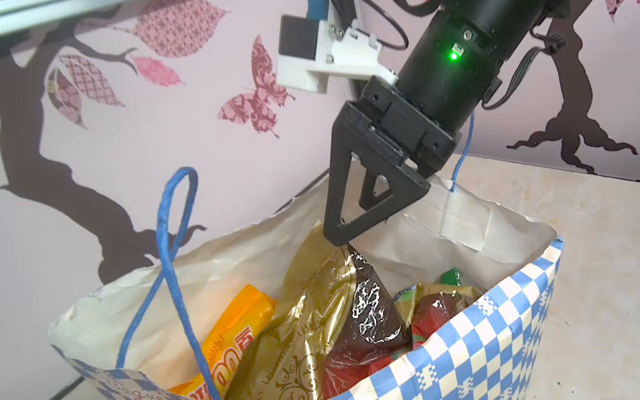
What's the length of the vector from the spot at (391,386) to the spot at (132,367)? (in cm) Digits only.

22.0

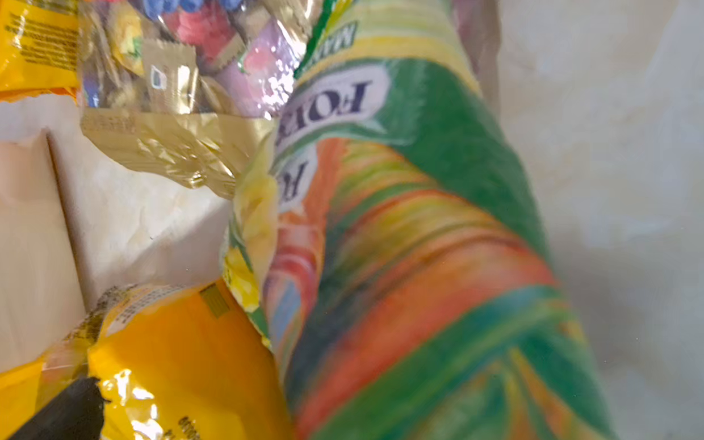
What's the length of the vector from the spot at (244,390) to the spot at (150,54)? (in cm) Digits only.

12.0

